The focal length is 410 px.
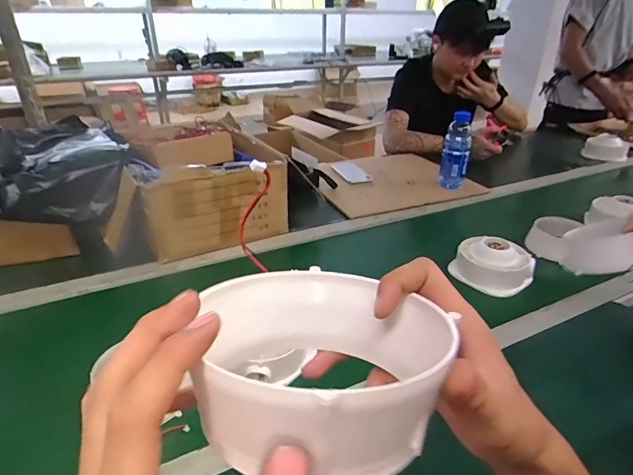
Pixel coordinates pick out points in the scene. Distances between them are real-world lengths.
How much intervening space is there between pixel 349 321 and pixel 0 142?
80.6 centimetres

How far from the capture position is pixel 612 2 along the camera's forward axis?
1.515 metres

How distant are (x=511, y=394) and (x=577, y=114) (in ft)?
5.910

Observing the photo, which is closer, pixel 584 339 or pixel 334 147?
pixel 584 339

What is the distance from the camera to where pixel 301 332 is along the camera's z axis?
25.5cm

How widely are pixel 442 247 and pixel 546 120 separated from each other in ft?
2.331

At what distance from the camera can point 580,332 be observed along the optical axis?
0.649 m

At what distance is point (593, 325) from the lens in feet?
2.145

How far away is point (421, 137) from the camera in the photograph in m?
1.402

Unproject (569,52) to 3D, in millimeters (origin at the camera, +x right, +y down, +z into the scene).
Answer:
(943, -690, 1535)

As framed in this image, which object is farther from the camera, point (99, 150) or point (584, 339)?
point (99, 150)

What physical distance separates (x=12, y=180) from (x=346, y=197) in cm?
82.5

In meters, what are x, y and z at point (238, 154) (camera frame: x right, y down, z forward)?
(-0.191, -0.202, 1.005)

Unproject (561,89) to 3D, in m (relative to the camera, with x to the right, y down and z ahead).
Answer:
(0.977, -0.588, 1.637)

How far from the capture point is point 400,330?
0.241 metres

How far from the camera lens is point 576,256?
0.595 metres

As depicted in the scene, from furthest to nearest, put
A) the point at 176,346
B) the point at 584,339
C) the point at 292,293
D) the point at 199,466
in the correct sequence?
1. the point at 584,339
2. the point at 199,466
3. the point at 292,293
4. the point at 176,346

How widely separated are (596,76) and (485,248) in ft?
3.714

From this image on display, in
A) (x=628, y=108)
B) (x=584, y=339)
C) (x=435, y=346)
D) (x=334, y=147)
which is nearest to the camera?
(x=435, y=346)

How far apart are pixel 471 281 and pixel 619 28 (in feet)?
4.075

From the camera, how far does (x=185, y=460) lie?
44.3 centimetres

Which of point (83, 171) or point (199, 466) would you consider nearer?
point (199, 466)

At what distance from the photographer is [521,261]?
0.759m
